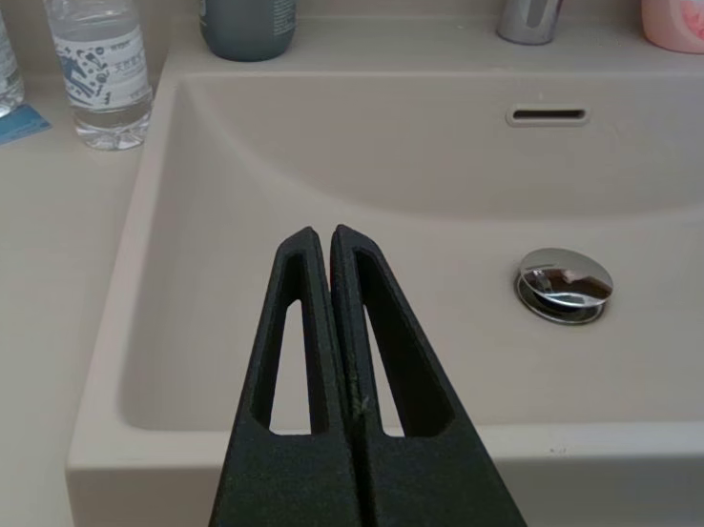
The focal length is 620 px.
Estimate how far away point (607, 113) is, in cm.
47.9
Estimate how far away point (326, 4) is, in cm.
52.9
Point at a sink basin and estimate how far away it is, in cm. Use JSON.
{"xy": [279, 159], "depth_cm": 49.0}
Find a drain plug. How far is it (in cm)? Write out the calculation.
Location: (563, 283)
Opposite edges: (520, 266), (603, 305)
Size in the image = √((603 - 520)² + (305 - 266)²) = 92 px
Physical size ≈ 6.2 cm
Depth = focal length · physical size / size in the image = 620 · 6.2 / 92 = 41.8 cm
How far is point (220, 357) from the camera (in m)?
0.350
